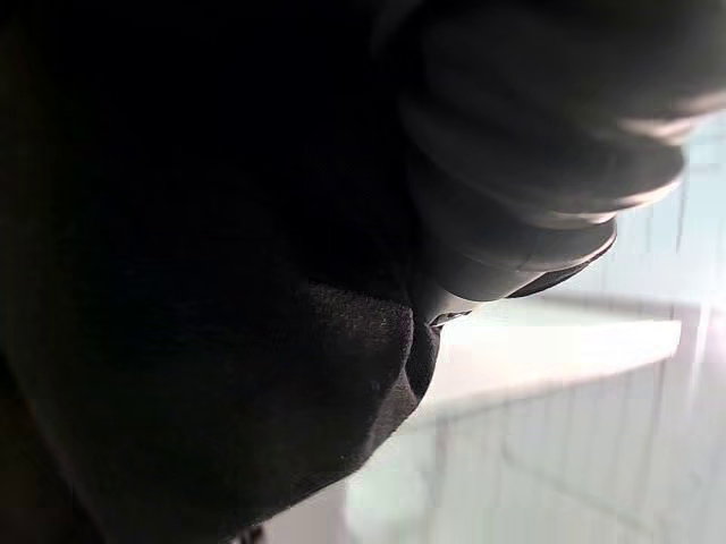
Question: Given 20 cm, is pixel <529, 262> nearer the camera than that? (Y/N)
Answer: Y

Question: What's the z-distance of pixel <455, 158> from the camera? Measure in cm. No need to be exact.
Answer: about 6 cm

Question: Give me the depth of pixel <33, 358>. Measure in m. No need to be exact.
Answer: about 0.05 m

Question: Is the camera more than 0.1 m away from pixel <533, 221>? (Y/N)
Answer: N

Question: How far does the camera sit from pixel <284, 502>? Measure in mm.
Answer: about 68 mm

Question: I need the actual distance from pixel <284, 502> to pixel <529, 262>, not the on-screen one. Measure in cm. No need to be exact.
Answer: about 7 cm

